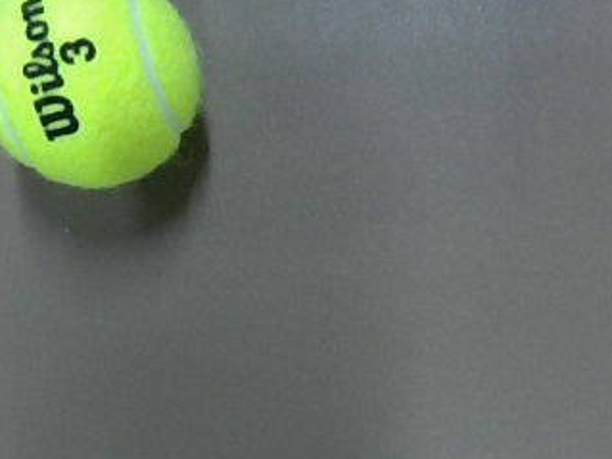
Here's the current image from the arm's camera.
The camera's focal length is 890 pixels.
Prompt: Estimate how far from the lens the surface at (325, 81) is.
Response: 322 mm

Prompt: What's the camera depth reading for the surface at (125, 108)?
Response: 270 mm

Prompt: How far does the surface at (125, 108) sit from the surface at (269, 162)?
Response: 66 mm

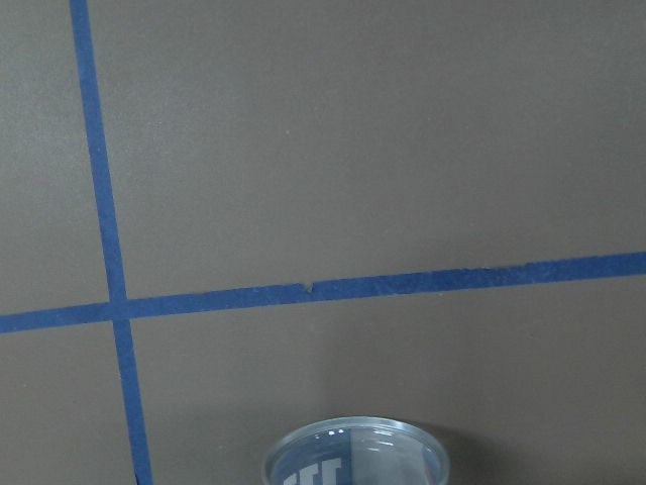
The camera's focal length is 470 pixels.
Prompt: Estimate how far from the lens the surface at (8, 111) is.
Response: 253 mm

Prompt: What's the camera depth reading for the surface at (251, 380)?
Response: 239 mm

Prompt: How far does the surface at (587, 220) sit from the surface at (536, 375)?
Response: 74 mm

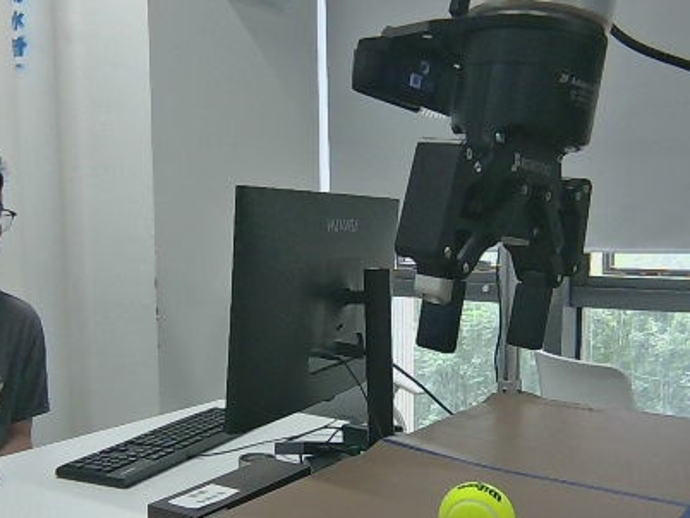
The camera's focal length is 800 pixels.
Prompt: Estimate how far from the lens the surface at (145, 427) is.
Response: 1498 mm

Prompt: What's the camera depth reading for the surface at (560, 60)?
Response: 400 mm

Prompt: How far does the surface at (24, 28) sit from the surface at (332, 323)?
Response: 1600 mm

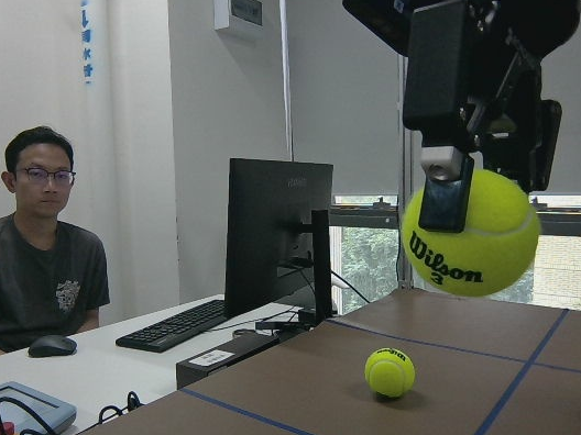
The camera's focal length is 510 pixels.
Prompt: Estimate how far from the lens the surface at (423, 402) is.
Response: 687 mm

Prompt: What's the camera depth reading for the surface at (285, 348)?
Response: 908 mm

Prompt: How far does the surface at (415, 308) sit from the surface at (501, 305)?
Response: 199 mm

